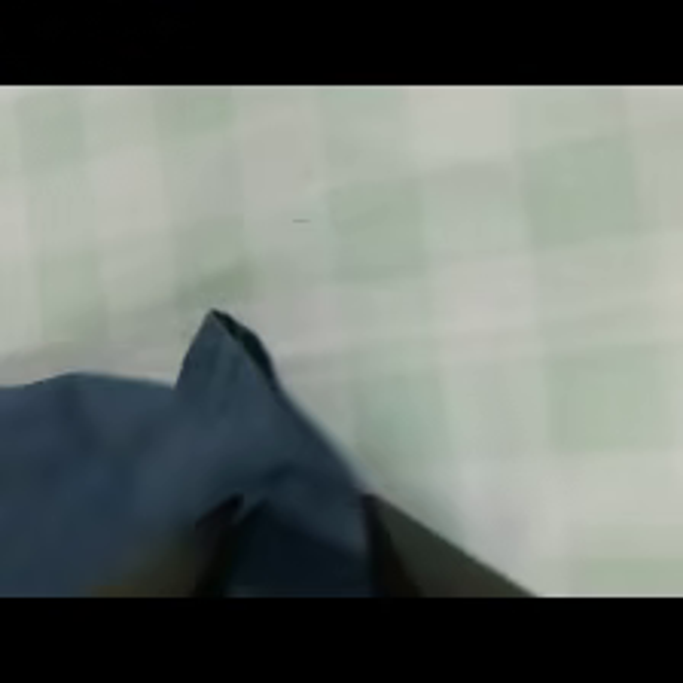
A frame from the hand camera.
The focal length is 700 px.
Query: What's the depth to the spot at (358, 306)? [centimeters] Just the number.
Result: 31.9
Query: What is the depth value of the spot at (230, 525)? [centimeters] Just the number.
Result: 17.3
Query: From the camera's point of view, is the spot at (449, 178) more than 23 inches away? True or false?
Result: false
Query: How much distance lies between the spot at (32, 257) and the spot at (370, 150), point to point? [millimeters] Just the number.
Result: 193
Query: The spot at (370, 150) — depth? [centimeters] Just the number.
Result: 31.5
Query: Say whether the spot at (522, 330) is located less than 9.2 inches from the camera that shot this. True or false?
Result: false
